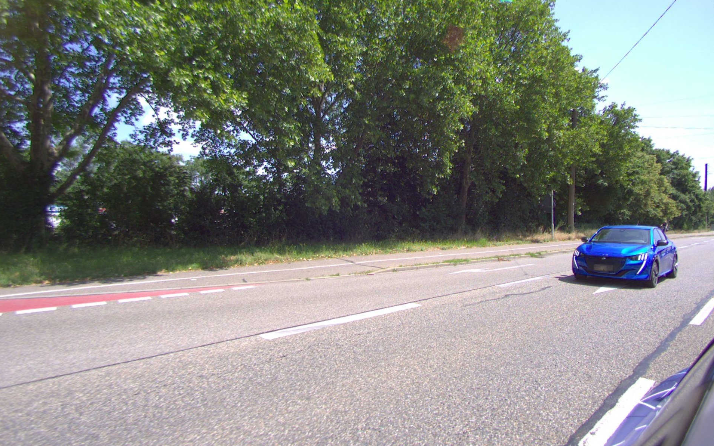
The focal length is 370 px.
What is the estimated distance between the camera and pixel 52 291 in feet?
24.8

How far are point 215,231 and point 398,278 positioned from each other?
10.3 meters

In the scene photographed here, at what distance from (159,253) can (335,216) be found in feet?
30.9

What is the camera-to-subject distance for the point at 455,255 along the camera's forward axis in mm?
14889

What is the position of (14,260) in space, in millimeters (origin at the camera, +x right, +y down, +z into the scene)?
(-9926, 1058, 10624)

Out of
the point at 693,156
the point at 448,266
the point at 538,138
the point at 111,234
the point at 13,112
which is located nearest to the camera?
the point at 448,266

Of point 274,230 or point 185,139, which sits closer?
point 274,230

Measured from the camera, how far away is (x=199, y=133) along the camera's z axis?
23164mm

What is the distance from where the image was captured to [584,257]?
9.60m

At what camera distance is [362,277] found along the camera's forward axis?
390 inches

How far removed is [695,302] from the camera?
22.9 feet

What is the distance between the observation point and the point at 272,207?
1798cm

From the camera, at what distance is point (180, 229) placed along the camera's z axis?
16250 millimetres

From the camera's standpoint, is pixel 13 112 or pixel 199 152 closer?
pixel 13 112

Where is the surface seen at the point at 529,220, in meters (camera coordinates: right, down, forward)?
(14.67, -0.23, 31.77)

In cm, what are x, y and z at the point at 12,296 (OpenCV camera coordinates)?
(-670, 137, 715)

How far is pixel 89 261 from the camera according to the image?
10.3 m

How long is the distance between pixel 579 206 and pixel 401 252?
24.6 m

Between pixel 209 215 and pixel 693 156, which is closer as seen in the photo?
pixel 209 215

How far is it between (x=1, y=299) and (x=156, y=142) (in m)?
16.3

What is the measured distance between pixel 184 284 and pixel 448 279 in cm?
640

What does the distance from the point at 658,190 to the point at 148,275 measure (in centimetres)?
5418

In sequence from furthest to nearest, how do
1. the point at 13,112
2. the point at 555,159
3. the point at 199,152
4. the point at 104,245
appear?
the point at 555,159, the point at 199,152, the point at 13,112, the point at 104,245
